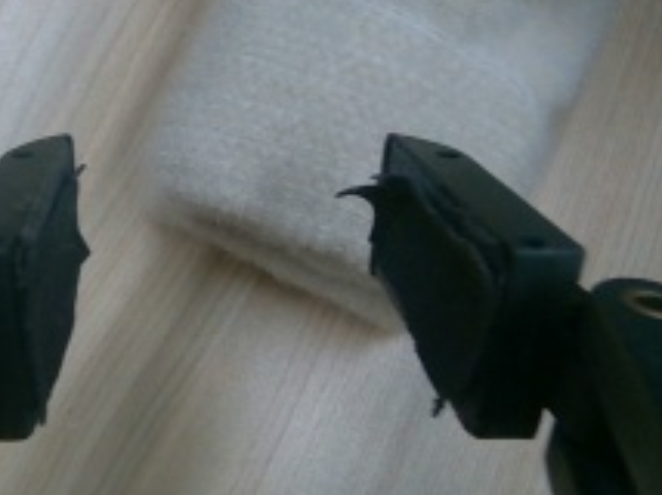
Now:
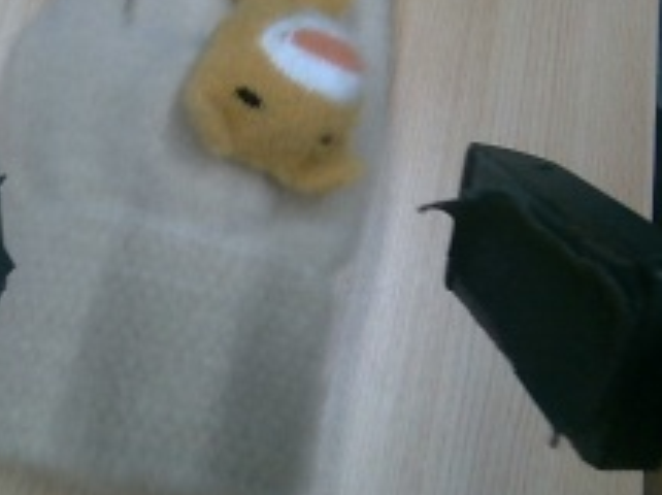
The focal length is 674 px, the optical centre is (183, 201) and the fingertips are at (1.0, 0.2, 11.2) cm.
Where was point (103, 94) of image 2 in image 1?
out of view
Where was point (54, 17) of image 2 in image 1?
out of view
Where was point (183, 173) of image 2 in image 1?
out of view
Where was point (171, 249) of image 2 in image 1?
[406, 41]
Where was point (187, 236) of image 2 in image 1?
[424, 32]
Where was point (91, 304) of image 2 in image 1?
[318, 76]
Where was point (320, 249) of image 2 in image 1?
[549, 83]
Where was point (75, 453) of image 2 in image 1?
[281, 210]
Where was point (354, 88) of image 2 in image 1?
out of view
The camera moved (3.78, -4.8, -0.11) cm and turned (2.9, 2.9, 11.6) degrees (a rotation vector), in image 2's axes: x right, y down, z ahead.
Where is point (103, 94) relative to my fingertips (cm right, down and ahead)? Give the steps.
Same point in image 1: out of view, so can't triangulate
Depth by eye ≈ 16.1 cm
Right of the camera = (x - centre x) × depth / focal length = (103 - 183) × 16.1 / 674 = -1.9 cm
Down from the camera = (y - centre y) × depth / focal length = (94 - 201) × 16.1 / 674 = -2.6 cm
Offset = (right, down, depth) - fingertips = (-1.9, -2.6, 16.1) - (1.0, 0.2, 11.2) = (-2.9, -2.8, 4.9) cm
Would the fingertips close on that exact spot? no
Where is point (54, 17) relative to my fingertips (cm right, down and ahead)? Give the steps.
Same point in image 1: out of view, so can't triangulate
Depth by eye ≈ 17.3 cm
Right of the camera = (x - centre x) × depth / focal length = (54 - 183) × 17.3 / 674 = -3.3 cm
Down from the camera = (y - centre y) × depth / focal length = (17 - 201) × 17.3 / 674 = -4.7 cm
Offset = (right, down, depth) - fingertips = (-3.3, -4.7, 17.3) - (1.0, 0.2, 11.2) = (-4.3, -4.9, 6.1) cm
Would the fingertips close on that exact spot? no
